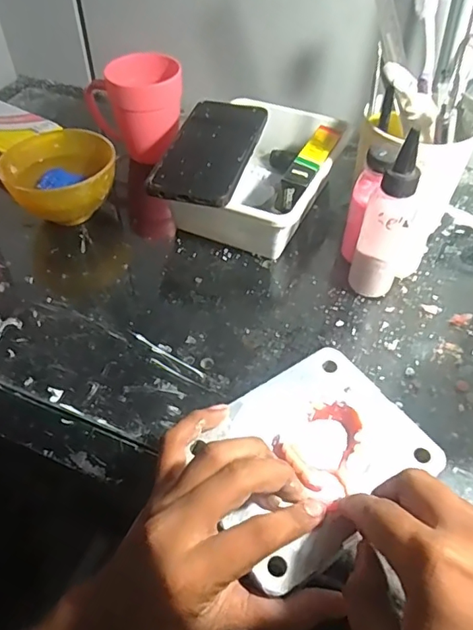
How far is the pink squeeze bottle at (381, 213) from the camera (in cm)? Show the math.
Edges: (416, 129), (369, 298)
Physical span ≈ 13.9 cm
Span in the image = √((416 - 369)² + (298 - 129)²) = 175 px
Focal length ≈ 520 px
Distance = focal length × physical span / span in the image = 520 × 13.9 / 175 = 41.3 cm
